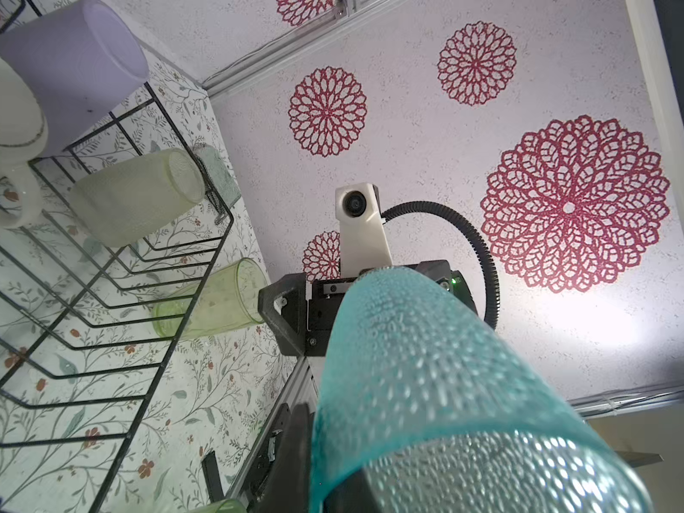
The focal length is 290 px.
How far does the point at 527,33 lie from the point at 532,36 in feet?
0.037

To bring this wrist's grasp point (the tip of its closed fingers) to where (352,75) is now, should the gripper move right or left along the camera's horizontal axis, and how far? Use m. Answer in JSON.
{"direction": "right", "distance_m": 0.031}

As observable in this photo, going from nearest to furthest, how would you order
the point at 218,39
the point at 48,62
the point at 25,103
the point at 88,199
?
the point at 25,103 < the point at 48,62 < the point at 88,199 < the point at 218,39

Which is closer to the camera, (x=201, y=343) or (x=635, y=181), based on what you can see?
(x=201, y=343)

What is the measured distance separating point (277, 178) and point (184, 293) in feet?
1.635

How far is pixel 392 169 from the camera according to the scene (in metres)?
0.749

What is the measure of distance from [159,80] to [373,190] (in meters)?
0.544

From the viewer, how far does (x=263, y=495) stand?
6.2 centimetres

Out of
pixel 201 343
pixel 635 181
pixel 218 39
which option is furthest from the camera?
pixel 635 181

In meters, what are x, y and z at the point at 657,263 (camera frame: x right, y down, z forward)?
(0.705, 0.013, 0.706)

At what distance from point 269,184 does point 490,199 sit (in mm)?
576

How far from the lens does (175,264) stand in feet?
1.420

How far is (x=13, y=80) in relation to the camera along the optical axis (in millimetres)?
179

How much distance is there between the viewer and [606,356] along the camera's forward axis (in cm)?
75.1

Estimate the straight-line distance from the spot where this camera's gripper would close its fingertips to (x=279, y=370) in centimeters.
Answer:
61.9

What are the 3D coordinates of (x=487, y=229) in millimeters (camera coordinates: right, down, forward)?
(356, -63, 741)

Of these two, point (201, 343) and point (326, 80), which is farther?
point (326, 80)

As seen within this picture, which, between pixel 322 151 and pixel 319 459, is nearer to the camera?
pixel 319 459

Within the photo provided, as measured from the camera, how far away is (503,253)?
74.4cm

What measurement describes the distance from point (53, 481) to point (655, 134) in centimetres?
109.9

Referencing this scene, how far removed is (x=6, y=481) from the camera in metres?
0.195

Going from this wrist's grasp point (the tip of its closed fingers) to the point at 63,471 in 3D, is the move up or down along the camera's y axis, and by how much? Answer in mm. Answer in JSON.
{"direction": "down", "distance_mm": 124}

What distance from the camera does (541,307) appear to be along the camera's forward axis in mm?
753

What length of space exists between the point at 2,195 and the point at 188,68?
576 mm

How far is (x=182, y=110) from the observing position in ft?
1.891

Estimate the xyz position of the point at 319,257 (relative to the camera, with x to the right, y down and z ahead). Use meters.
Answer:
(-0.070, 0.002, 0.805)

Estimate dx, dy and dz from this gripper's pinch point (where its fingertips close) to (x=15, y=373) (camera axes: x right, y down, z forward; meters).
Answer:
(-0.261, 0.041, 0.121)
